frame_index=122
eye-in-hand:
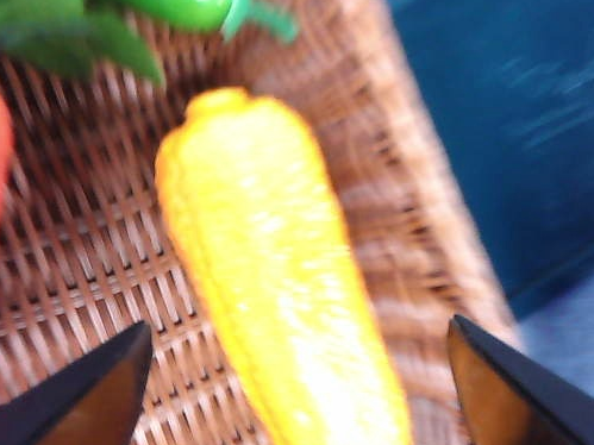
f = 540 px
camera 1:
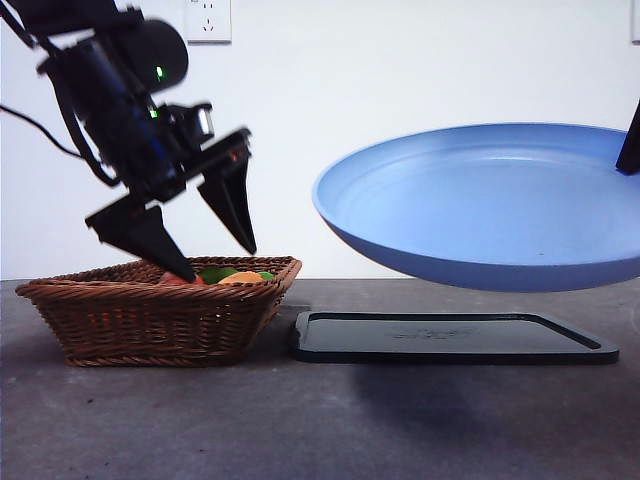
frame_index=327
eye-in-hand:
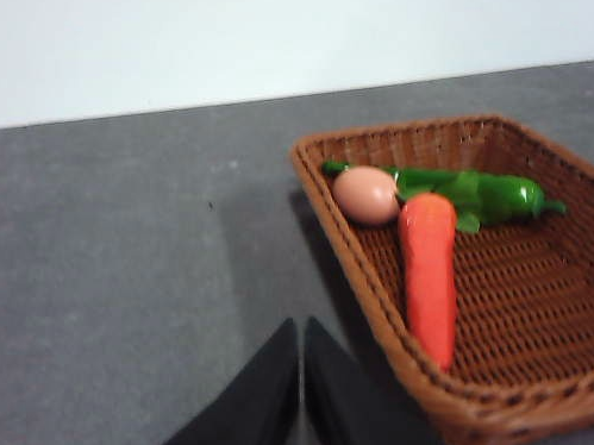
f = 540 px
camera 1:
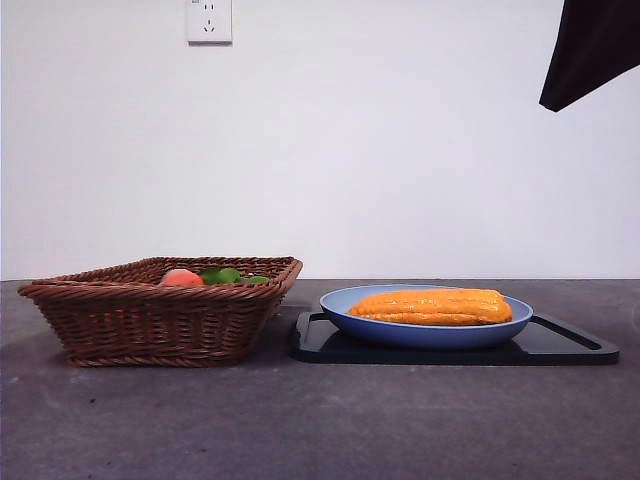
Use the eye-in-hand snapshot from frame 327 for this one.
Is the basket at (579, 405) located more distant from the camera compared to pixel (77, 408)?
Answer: nope
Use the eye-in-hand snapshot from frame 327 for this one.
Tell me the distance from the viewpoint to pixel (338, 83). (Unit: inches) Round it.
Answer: 30 in
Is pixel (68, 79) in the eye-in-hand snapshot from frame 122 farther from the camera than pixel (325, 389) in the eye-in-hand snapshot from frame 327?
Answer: yep
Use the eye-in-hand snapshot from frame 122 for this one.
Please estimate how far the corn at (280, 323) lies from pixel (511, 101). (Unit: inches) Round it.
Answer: 7 in
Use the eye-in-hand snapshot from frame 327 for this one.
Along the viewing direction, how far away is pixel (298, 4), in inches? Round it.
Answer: 27 in
